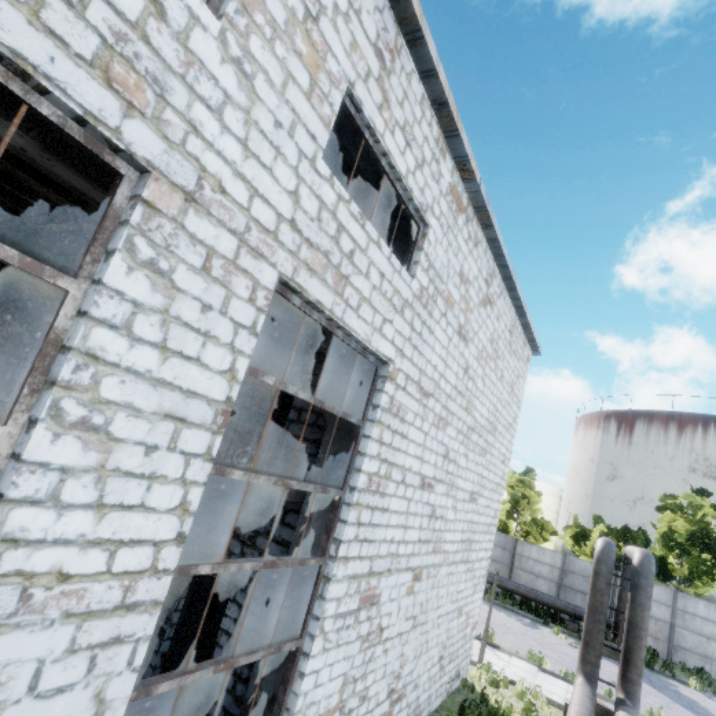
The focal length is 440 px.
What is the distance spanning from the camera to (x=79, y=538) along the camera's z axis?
3.17 metres

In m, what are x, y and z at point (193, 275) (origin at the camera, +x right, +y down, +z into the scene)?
(-1.41, -0.70, 3.71)

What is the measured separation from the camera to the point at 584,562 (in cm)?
2791

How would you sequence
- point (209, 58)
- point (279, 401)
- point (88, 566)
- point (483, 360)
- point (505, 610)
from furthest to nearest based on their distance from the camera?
1. point (505, 610)
2. point (483, 360)
3. point (279, 401)
4. point (209, 58)
5. point (88, 566)

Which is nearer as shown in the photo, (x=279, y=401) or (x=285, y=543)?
(x=285, y=543)

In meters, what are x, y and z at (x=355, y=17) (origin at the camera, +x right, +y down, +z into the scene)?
(-0.03, -4.01, 5.15)

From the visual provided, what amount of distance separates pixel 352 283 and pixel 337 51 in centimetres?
263

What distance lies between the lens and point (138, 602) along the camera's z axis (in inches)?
144

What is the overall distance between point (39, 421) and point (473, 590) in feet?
44.4

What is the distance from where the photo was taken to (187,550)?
863 centimetres

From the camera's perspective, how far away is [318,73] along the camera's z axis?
4727 mm

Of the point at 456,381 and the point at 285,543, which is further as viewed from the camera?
the point at 456,381

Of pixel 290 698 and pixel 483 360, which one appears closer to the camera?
pixel 290 698

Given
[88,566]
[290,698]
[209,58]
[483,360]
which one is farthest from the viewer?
[483,360]

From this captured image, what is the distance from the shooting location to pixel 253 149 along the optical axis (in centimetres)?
410

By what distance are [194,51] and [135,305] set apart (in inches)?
82.3

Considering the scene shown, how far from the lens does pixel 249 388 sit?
9.33 meters

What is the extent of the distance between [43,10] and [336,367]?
6014 mm

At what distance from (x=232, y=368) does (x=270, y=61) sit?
294 cm

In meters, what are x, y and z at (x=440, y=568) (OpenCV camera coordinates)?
(1.93, 4.93, 10.38)

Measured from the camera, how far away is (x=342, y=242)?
5.49 metres

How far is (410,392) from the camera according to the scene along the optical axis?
7.74 metres

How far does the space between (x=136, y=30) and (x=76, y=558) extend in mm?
3816
